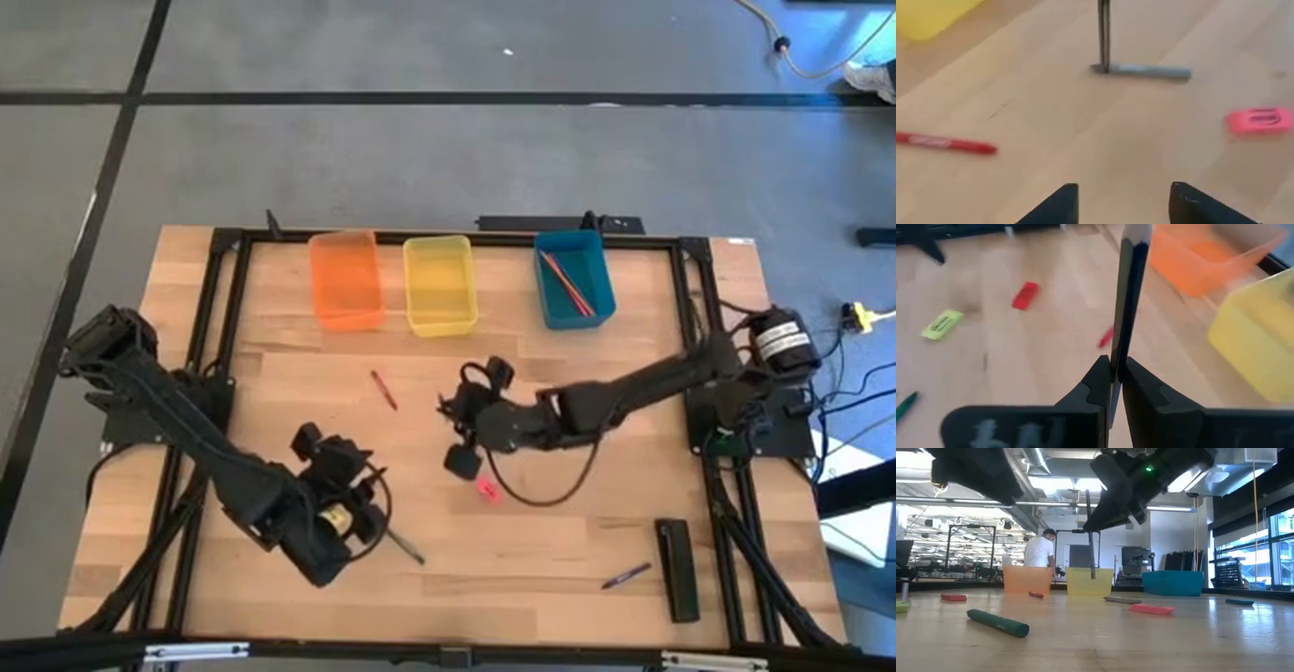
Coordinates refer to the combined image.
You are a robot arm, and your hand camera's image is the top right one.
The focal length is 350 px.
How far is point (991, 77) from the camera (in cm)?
31.3
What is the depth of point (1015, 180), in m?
0.264
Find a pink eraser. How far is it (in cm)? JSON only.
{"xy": [1258, 120], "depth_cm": 28.8}
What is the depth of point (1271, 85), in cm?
31.3
